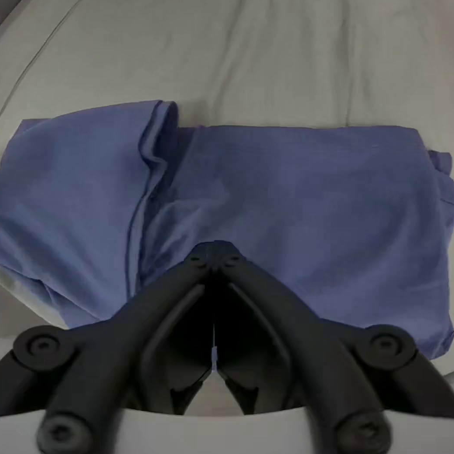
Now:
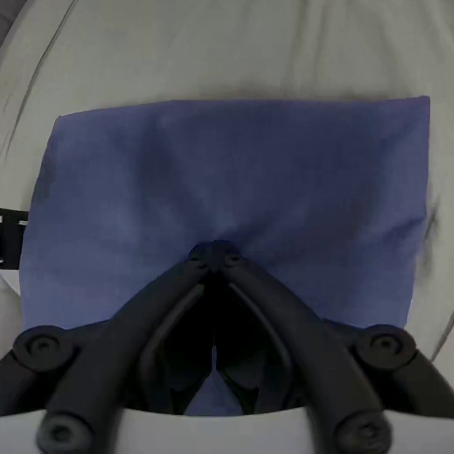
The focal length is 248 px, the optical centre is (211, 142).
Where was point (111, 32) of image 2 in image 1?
[90, 56]
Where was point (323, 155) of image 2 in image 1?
[215, 155]
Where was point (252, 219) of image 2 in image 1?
[165, 192]
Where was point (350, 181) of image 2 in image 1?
[231, 173]
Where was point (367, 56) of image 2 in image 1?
[262, 94]
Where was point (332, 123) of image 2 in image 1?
[224, 136]
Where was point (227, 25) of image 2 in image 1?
[173, 65]
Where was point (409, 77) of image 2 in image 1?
[289, 110]
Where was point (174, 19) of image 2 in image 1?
[138, 55]
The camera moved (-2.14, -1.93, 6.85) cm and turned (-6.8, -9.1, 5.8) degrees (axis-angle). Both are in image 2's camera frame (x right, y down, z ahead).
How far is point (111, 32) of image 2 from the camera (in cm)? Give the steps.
In image 1: (90, 56)
Lens distortion: too large to triangulate
Estimated depth ≈ 23.3 cm
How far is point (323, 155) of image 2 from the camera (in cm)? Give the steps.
In image 1: (215, 155)
Lens distortion: too large to triangulate
Estimated depth ≈ 10.9 cm
